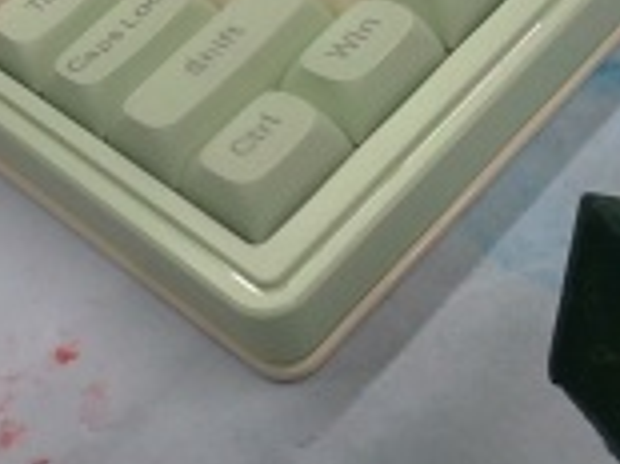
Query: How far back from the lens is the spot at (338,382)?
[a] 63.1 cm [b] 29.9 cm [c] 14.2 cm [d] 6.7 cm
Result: [c] 14.2 cm
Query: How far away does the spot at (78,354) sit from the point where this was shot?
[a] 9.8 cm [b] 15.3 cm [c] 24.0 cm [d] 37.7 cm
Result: [b] 15.3 cm
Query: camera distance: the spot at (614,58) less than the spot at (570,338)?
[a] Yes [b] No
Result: [b] No
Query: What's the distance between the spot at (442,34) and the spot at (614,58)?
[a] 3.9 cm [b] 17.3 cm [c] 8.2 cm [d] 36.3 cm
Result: [a] 3.9 cm
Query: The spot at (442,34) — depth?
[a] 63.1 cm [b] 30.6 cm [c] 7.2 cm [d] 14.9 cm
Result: [d] 14.9 cm
